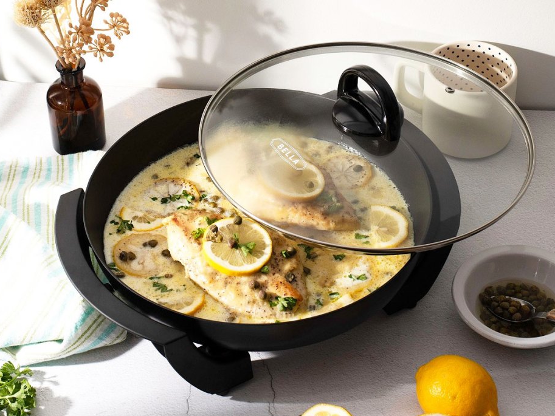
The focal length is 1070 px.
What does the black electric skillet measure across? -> 33.4cm or so.
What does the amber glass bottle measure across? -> 5.9cm or so.
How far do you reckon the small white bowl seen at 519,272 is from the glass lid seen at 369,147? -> Best guess: 21.7cm.
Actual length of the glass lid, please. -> That's around 28.9cm.
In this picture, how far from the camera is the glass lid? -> Looks like 91.5cm.
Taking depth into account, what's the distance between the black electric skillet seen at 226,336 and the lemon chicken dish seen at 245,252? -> Estimated: 8.9cm.
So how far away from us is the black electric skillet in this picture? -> Estimated at 90.2cm.
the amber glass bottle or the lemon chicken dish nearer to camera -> I'd say the lemon chicken dish.
